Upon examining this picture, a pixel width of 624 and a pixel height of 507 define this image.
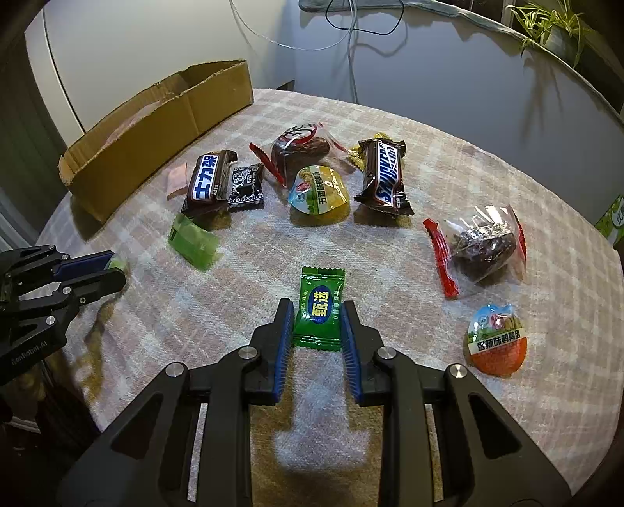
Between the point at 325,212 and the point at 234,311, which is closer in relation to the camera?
the point at 234,311

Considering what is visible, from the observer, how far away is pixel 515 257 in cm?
13.0

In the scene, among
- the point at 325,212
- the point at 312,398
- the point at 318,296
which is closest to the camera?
the point at 312,398

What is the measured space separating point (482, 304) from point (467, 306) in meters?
0.013

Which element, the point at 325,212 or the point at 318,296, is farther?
the point at 325,212

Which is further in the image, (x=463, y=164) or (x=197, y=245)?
(x=463, y=164)

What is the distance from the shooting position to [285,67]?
593 mm

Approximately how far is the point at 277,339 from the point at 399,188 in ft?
0.437

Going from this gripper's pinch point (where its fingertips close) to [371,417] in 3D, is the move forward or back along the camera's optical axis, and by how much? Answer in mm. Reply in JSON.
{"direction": "back", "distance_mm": 32}

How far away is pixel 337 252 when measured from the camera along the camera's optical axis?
0.498 feet

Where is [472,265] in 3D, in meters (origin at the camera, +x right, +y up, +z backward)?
(0.104, -0.012, -0.133)

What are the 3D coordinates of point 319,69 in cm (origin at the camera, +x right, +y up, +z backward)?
(1.8, 55.0, -59.5)

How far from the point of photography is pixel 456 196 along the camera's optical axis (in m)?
0.176

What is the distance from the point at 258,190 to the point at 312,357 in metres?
0.123

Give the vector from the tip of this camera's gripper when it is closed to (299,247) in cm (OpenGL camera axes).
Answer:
(-1.0, 3.6, -2.6)

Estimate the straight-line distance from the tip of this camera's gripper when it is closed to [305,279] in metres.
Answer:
0.020

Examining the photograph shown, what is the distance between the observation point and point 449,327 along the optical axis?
121 millimetres

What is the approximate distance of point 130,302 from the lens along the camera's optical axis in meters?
0.131

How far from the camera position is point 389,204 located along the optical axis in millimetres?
157

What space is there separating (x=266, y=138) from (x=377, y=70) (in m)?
0.527

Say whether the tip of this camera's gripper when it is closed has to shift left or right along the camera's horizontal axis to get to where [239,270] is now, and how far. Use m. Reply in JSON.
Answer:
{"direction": "left", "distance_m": 0.048}

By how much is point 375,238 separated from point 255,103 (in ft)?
0.836

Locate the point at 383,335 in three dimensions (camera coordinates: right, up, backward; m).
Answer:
(0.039, -0.049, -0.122)

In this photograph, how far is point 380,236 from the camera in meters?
0.157

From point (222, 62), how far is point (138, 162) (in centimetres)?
20.0

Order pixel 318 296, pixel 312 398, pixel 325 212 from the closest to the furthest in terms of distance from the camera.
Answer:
pixel 312 398 → pixel 318 296 → pixel 325 212

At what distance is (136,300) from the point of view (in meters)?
0.132
